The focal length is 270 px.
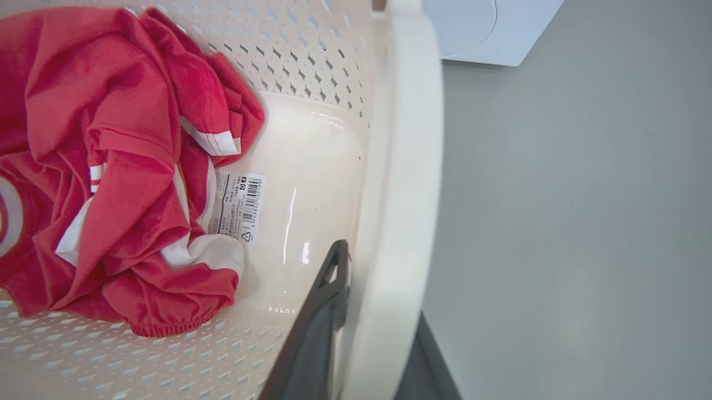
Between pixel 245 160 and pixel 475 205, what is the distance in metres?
0.173

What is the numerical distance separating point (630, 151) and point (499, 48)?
11.4cm

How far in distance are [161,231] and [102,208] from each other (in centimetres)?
3.3

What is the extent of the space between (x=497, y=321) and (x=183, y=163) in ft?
0.797

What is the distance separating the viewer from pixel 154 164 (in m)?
0.149

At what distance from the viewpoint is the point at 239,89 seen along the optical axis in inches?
7.24

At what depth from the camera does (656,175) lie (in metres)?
0.170

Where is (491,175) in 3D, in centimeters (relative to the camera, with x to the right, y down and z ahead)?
(9.6, -1.7, 19.1)

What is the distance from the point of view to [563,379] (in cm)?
17.1

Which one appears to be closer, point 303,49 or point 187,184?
point 303,49

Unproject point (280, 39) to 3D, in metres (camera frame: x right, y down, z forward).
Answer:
(-0.041, -0.088, 0.148)

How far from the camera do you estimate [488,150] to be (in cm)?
19.2

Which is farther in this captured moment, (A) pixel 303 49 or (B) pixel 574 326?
(B) pixel 574 326

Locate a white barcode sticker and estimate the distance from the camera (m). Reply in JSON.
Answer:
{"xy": [240, 206], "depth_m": 0.205}

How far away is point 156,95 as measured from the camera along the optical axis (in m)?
0.150

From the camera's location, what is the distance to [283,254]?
0.656ft

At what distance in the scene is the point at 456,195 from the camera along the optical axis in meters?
0.194
